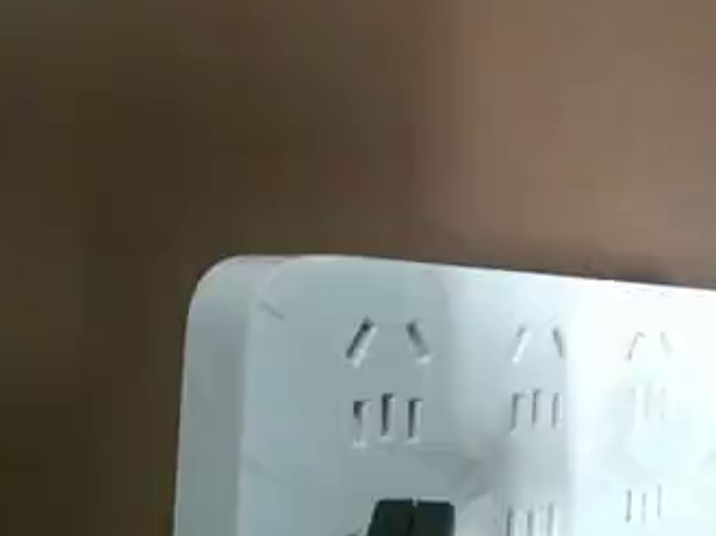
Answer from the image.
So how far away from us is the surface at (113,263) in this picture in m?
~0.161 m
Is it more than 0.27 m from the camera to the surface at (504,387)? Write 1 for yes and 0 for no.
0
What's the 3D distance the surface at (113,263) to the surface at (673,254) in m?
~0.176 m
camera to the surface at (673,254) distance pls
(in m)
~0.260 m
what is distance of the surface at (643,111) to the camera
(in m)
~0.253 m
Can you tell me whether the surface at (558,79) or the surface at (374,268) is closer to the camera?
the surface at (374,268)
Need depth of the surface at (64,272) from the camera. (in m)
~0.156 m
